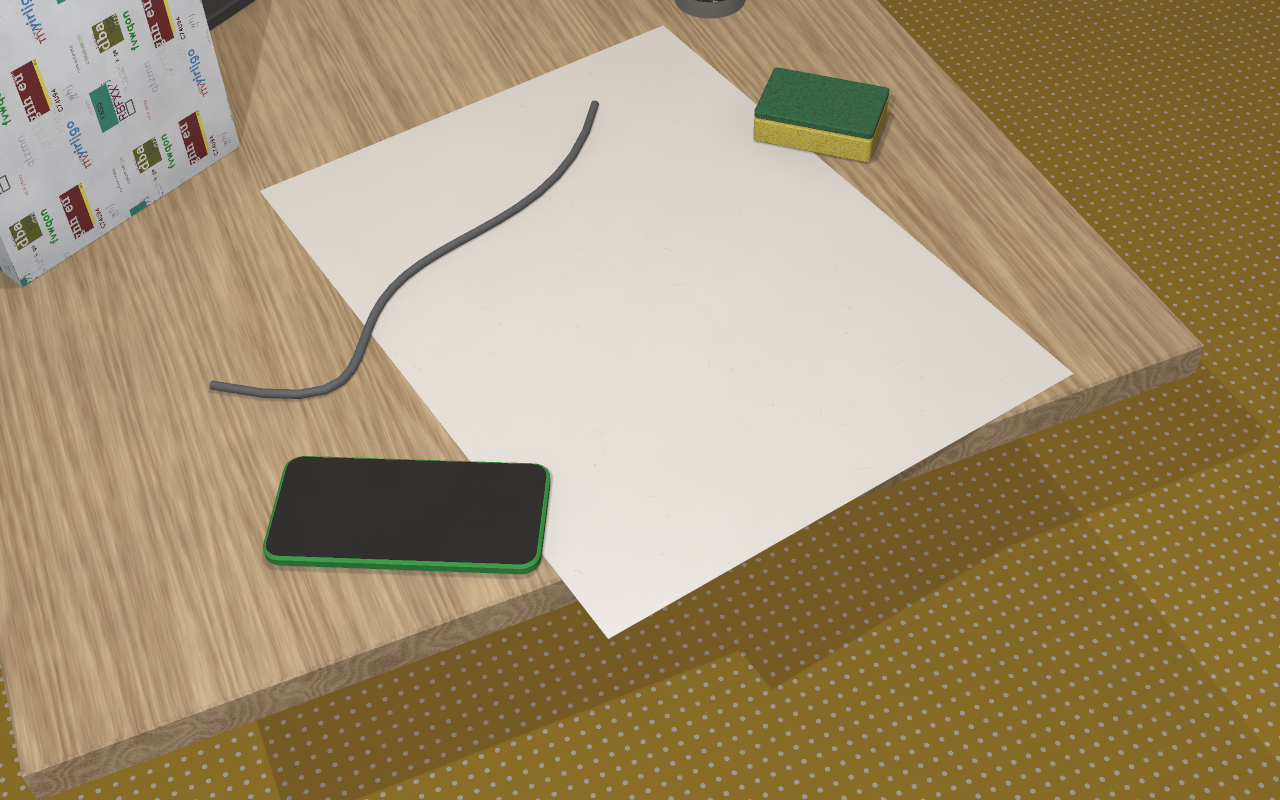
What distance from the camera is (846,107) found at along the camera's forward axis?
1115mm

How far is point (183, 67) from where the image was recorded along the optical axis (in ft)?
3.502

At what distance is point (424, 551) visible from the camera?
2.908 ft

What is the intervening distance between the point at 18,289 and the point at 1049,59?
1661 millimetres

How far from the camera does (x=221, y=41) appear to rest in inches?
48.51

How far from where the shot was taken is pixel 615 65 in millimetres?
1200

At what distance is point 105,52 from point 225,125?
12.4 centimetres

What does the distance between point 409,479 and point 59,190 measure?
32.8 centimetres

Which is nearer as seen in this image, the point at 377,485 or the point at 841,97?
the point at 377,485

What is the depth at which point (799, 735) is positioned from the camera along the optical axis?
1.564 m

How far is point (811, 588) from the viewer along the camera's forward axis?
5.518 feet

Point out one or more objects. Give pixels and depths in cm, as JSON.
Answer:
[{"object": "sponge", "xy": [821, 114], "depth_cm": 111.0}]

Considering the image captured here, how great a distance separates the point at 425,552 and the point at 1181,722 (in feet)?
3.198

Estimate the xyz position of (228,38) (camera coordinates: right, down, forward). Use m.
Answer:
(-0.323, -0.284, 1.235)

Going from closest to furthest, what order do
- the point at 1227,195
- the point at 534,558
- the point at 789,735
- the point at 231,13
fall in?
the point at 534,558
the point at 231,13
the point at 789,735
the point at 1227,195

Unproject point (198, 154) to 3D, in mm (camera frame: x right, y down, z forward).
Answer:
(-313, -174, 1116)

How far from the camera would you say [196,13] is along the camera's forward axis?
3.458 ft

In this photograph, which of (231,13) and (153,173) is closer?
(153,173)
